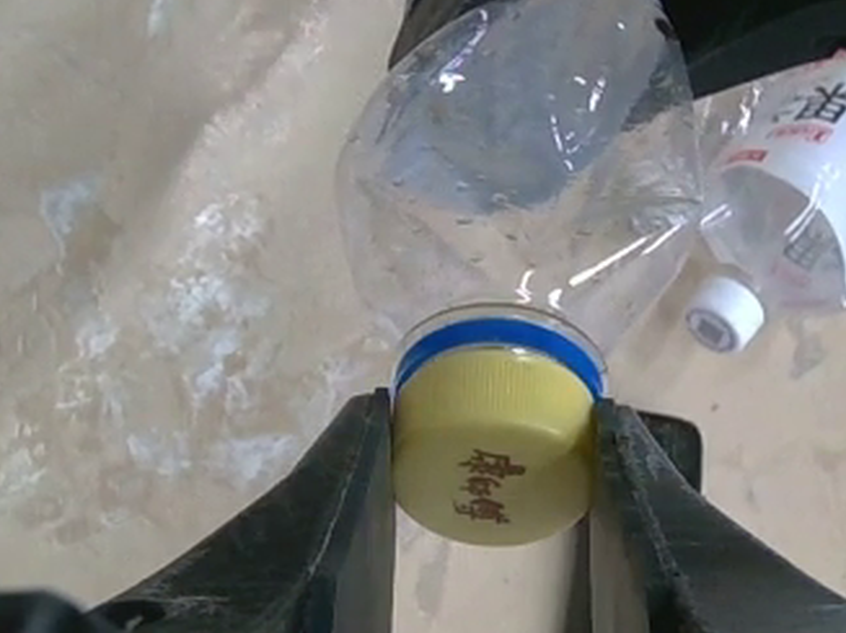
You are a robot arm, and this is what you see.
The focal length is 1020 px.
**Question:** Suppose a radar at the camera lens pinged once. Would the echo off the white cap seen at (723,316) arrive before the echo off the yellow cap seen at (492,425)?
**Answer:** no

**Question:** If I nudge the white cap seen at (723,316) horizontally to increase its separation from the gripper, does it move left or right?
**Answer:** right

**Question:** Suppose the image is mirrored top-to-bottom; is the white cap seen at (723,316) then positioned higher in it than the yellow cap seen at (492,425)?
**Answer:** no

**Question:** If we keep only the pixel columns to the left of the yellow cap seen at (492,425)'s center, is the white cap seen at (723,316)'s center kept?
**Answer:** no

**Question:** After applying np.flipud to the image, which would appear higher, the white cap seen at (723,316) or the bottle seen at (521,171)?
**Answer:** the white cap

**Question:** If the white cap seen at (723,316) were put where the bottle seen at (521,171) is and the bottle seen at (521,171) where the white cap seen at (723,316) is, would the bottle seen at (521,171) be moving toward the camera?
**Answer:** no

